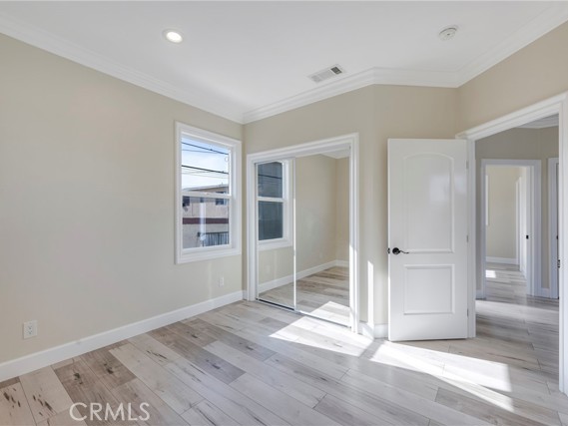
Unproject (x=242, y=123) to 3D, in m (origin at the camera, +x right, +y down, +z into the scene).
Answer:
(-0.62, -1.32, 3.95)

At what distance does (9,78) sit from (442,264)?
4.05 meters

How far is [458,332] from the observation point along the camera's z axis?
2.78 meters

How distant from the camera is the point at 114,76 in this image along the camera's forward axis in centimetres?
255

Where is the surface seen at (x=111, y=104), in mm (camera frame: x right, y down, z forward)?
(-1675, -1052, 2541)

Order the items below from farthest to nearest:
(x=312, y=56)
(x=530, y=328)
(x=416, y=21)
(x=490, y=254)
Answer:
(x=490, y=254) → (x=530, y=328) → (x=312, y=56) → (x=416, y=21)

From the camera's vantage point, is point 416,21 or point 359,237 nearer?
point 416,21

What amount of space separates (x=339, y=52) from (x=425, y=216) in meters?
1.76

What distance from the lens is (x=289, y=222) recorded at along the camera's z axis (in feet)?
14.6

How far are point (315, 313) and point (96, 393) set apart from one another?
2.35m

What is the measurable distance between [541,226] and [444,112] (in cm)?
284

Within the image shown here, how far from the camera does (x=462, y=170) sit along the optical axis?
2748 millimetres

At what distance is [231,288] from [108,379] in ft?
6.13

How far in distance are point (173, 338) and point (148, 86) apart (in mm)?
2646

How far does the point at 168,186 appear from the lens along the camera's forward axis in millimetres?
3019

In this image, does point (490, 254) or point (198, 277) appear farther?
point (490, 254)

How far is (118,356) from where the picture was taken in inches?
91.8

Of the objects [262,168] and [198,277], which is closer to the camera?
[198,277]

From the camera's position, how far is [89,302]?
2393mm

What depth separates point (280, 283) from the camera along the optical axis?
4.43 m

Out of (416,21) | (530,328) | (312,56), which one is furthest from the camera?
(530,328)

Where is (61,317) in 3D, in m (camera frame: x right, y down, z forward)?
(-1.91, 0.90, 2.23)

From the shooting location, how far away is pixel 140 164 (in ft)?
9.07
